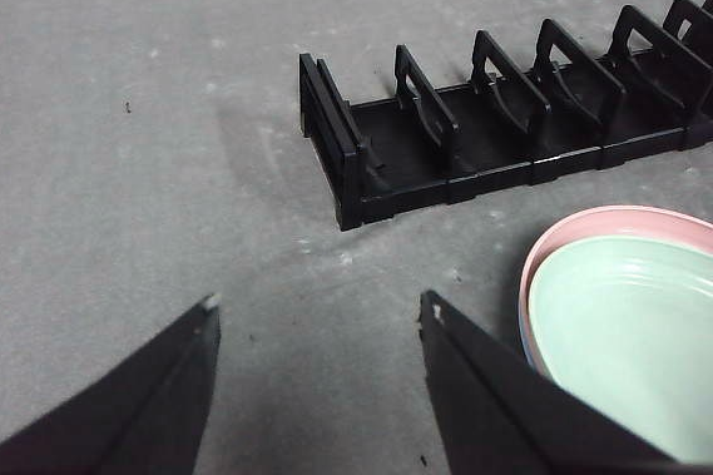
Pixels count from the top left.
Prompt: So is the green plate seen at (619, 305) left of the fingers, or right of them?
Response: Right

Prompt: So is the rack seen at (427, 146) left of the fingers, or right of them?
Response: Right

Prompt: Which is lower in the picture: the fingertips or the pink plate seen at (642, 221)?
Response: The fingertips

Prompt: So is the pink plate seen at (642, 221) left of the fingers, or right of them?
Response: Right

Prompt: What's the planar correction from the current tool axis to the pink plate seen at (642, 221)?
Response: 8.7 inches right, 3.8 inches down

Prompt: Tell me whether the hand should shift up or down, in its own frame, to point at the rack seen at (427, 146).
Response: Down

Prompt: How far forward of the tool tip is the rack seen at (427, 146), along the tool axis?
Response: 13.4 inches

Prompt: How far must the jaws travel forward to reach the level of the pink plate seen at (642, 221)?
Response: 10.0 inches

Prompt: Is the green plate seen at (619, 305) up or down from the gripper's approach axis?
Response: Down

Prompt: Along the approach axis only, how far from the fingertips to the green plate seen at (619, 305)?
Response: 8.4 inches

